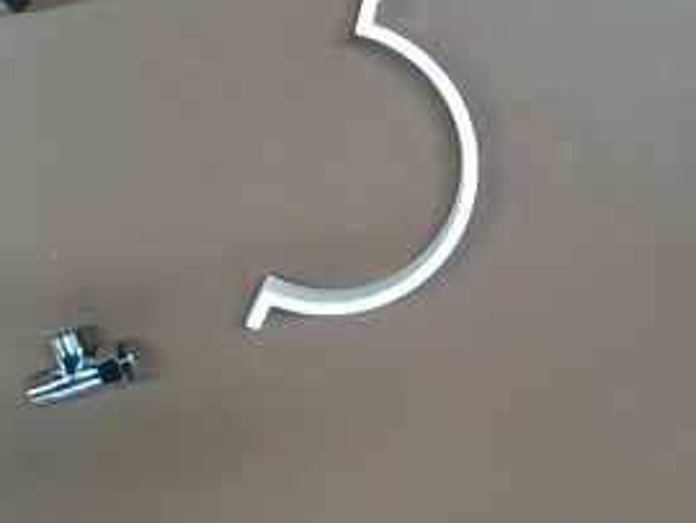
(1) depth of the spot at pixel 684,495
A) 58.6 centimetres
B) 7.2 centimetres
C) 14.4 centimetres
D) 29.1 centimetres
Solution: A
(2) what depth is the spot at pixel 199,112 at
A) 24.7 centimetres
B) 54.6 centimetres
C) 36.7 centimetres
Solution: B
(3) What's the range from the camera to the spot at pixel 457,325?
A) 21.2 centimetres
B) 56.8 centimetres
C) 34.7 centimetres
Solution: B
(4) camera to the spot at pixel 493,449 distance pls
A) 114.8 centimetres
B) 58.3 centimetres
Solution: B
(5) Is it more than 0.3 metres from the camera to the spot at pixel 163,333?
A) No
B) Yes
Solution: B
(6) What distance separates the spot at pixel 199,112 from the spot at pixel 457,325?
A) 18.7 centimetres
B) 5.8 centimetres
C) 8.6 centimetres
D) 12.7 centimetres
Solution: A
